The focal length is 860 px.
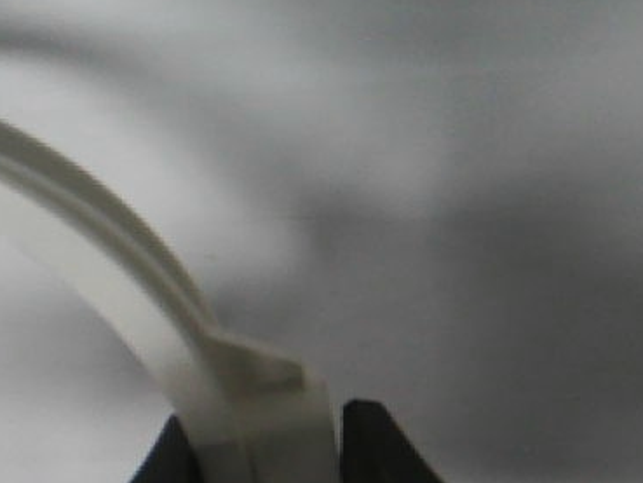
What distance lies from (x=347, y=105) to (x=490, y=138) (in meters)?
0.03

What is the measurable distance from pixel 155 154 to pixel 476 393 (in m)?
0.08

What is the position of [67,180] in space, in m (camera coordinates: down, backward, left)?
(-0.007, -0.097, 0.029)

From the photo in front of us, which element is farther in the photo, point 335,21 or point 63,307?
point 63,307

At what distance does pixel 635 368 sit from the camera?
0.547 ft

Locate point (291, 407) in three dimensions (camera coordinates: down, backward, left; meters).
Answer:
(0.022, -0.112, 0.004)

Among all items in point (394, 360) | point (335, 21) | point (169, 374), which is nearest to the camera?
point (169, 374)

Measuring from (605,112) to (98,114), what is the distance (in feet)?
0.29

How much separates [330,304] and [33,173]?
3.16 inches

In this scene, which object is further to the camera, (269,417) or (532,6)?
(532,6)

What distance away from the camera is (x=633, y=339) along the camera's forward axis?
165 millimetres

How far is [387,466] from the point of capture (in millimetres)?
91

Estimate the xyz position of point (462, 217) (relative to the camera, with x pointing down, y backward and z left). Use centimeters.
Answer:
(-0.4, -15.6, -2.5)

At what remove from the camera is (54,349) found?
17.0 centimetres

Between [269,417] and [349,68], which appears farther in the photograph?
[349,68]

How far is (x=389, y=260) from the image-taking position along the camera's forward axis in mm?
158

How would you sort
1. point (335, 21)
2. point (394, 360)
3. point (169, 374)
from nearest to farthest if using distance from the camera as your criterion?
point (169, 374), point (335, 21), point (394, 360)

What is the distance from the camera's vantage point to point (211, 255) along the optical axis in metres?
0.16

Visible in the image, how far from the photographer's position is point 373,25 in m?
0.14

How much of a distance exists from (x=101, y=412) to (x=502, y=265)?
0.09 meters

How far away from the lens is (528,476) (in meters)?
0.17

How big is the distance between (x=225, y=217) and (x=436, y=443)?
62 mm

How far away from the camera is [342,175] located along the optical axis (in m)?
0.15
